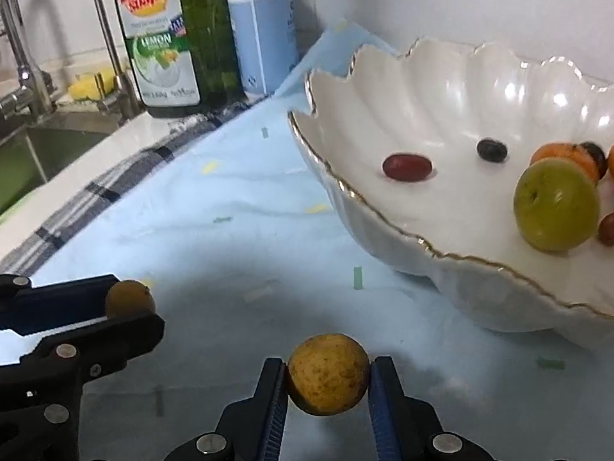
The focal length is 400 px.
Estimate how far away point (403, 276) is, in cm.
19.6
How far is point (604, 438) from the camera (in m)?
0.124
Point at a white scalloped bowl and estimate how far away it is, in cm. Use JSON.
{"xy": [434, 99], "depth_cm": 28.5}
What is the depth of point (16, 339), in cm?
17.3
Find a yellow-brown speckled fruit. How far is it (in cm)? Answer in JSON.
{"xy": [327, 368], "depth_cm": 11.0}
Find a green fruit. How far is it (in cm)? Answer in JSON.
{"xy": [554, 195], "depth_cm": 17.0}
